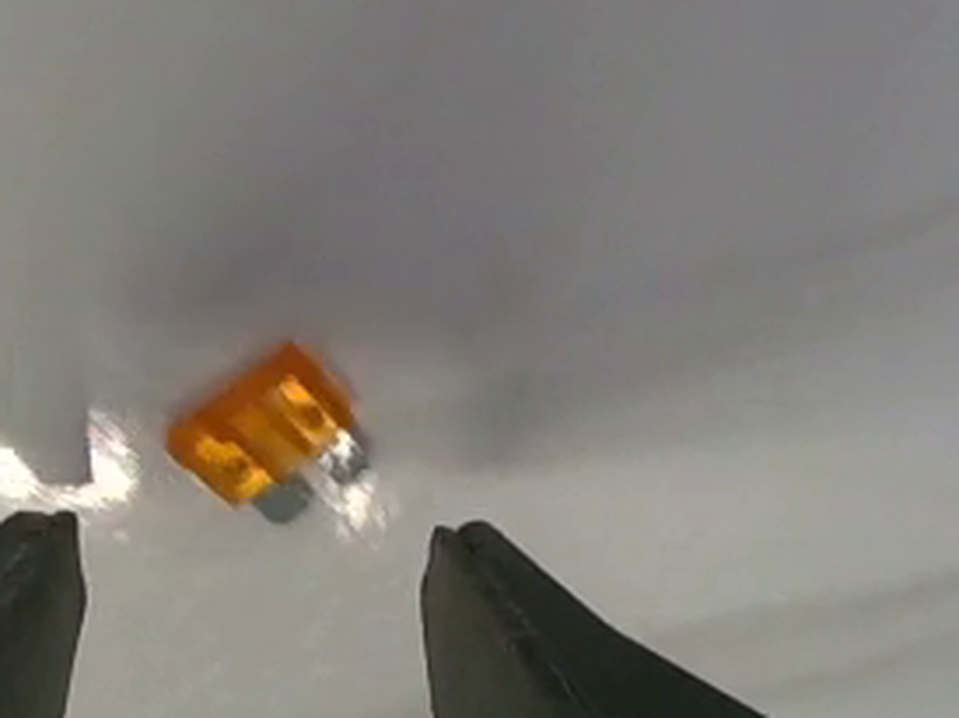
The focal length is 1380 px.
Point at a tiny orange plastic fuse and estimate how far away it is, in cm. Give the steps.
Pixel: (278, 415)
Opposite edges: (197, 472), (335, 376)
Size in the image = √((335 - 197)² + (472 - 376)²) = 168 px
Actual size ≈ 1.9 cm
Depth = focal length × actual size / size in the image = 1380 × 1.9 / 168 = 15.6 cm
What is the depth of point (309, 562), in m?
0.169
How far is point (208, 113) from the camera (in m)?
0.140
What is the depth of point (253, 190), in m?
0.144
